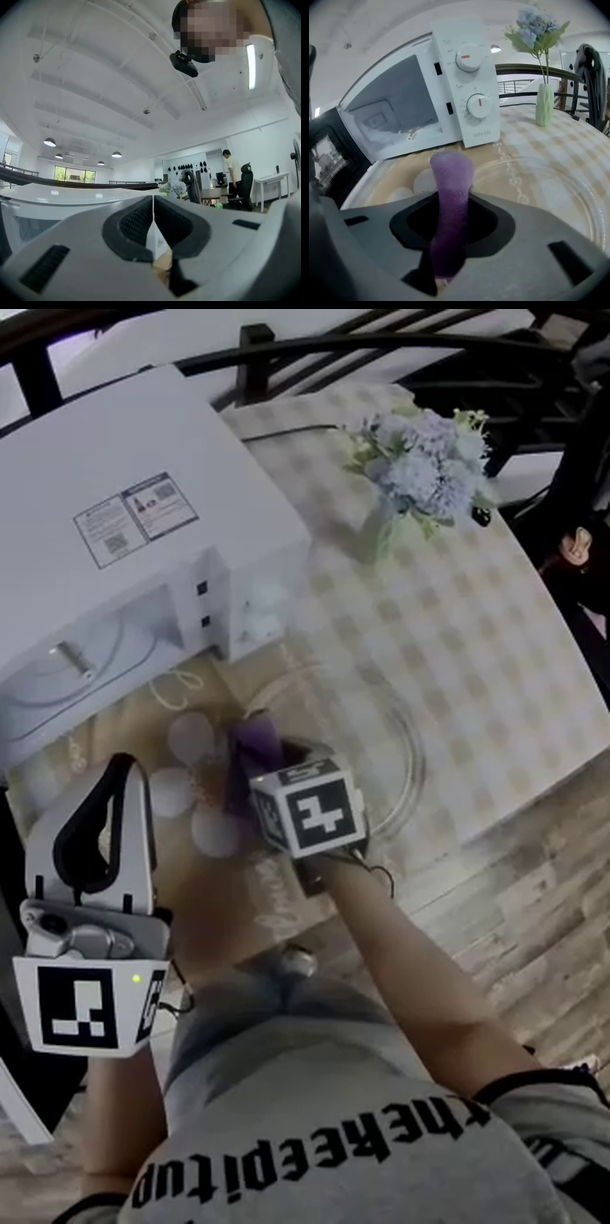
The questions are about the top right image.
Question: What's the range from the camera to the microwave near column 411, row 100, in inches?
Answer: 13.2 in

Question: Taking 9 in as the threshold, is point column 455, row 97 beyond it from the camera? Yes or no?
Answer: No

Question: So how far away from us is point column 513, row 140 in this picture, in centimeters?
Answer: 19.9 cm

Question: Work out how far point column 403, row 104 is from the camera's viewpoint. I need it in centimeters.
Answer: 34.5 cm

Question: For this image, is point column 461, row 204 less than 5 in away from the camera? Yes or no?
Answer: Yes

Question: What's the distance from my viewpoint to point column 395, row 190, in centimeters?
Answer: 15.0 cm

